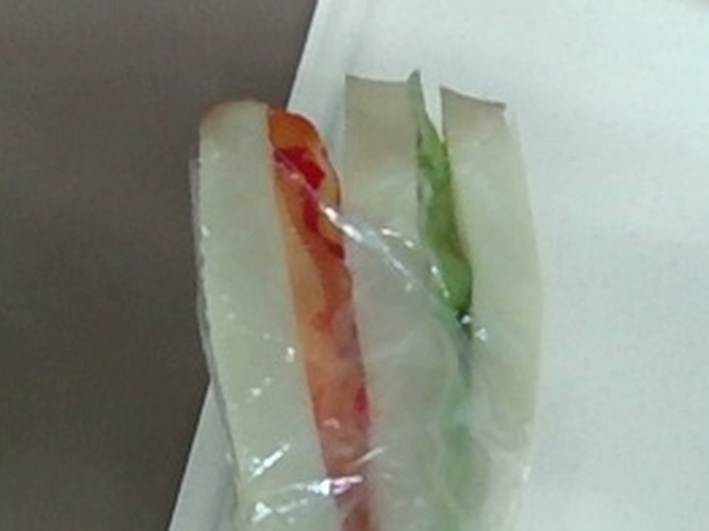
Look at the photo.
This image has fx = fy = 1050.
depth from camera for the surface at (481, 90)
approximately 27.5 cm
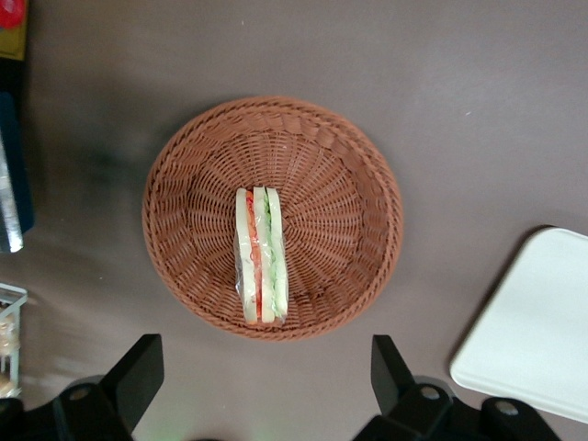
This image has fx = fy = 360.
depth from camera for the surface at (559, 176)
approximately 41.9 cm
